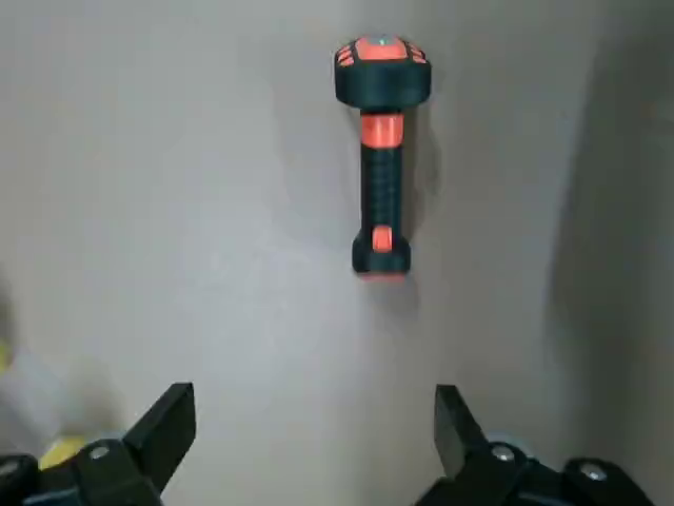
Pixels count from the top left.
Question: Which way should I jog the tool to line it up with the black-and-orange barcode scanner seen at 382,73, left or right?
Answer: right

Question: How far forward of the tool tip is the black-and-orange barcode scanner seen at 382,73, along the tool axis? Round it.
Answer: Around 13 cm forward.

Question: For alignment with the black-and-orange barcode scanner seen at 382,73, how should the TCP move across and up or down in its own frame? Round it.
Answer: You'd move 3 cm right and 16 cm up.

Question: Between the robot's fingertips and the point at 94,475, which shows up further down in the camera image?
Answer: The point at 94,475 is further down in the camera image.

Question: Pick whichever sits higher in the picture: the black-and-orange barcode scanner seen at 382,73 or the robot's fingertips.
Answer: In the picture, the black-and-orange barcode scanner seen at 382,73 appears higher than the robot's fingertips.

